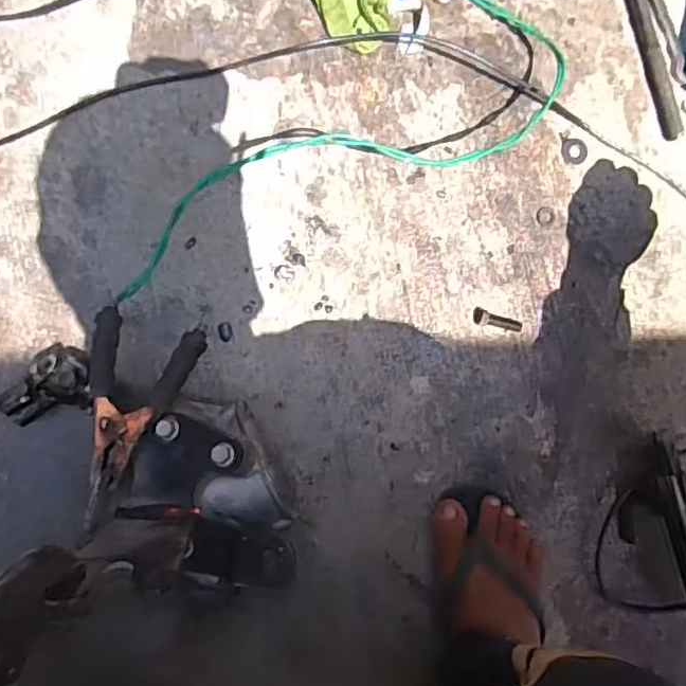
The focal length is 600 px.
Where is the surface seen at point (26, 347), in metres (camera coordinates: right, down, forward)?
(-0.299, 0.004, 0.570)

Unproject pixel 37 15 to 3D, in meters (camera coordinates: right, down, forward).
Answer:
(-0.298, -0.320, 0.581)

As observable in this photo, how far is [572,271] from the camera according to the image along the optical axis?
0.62 metres

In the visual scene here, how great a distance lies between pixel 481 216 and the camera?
615mm

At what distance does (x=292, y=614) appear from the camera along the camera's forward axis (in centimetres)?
60.7

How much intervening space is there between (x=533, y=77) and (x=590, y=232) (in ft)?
0.56

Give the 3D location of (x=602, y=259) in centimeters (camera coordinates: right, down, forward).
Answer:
(26.9, -8.7, 62.7)

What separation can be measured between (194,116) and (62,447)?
13.47 inches

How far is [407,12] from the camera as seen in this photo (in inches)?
23.57

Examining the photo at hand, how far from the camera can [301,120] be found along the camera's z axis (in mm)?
598

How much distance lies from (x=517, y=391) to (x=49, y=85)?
55.1cm

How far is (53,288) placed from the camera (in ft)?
1.89

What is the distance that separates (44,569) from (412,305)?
0.39 metres

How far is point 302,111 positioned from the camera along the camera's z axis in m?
0.60

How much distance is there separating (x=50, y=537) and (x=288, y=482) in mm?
232

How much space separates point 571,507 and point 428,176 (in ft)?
1.22

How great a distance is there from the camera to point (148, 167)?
1.913 ft

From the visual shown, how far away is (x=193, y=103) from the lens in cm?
58.7
